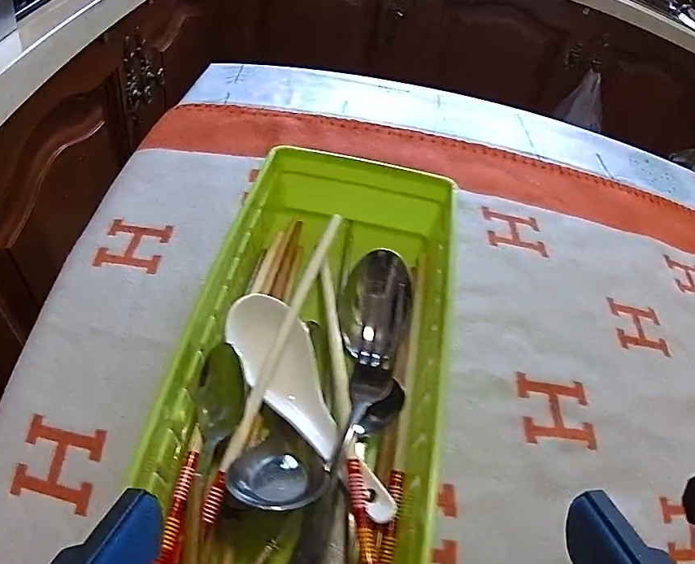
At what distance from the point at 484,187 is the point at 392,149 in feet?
0.27

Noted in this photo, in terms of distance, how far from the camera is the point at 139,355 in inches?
9.94

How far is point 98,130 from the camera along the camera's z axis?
503mm

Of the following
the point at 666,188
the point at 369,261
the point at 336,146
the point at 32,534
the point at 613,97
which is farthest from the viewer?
the point at 613,97

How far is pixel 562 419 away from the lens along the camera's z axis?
255 millimetres

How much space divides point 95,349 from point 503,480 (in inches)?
9.01

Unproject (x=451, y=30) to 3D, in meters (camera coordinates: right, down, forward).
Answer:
(0.196, -0.499, 0.879)

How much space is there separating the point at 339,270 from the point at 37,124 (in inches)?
12.50

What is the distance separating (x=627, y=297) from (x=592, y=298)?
36mm

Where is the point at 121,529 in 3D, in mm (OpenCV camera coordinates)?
(-48, 50, 88)

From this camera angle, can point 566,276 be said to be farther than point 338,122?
No

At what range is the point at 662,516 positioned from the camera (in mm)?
219

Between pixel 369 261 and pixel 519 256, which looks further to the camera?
pixel 519 256

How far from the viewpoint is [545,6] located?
2.665 ft

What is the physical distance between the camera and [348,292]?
0.879 feet

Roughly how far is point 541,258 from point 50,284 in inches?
17.76

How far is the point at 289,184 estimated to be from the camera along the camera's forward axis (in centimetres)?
32.7

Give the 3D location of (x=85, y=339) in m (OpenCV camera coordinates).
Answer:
(-0.148, 0.028, 0.254)

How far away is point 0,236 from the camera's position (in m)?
0.35

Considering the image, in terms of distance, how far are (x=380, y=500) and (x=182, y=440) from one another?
3.64 inches

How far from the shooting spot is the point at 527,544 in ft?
0.68

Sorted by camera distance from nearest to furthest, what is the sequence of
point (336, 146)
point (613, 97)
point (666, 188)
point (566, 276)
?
point (566, 276)
point (336, 146)
point (666, 188)
point (613, 97)

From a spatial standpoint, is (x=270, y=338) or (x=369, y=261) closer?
(x=270, y=338)
